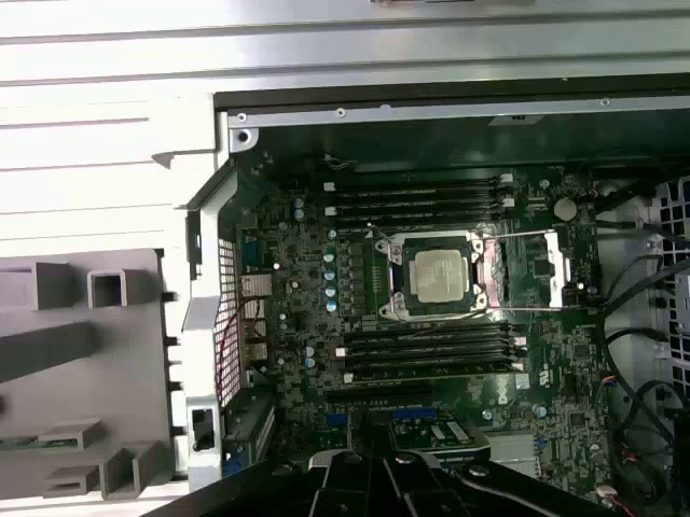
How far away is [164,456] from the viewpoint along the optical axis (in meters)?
0.16

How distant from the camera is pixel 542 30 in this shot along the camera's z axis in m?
0.19

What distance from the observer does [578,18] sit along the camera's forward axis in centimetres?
19.0

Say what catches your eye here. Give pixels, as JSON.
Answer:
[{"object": "cpu", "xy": [440, 276]}, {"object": "metal load plate", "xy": [539, 269]}]

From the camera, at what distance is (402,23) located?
0.19 m

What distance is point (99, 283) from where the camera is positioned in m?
0.15

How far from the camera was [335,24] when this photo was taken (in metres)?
0.19

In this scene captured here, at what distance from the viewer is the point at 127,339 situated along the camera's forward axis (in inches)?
6.35
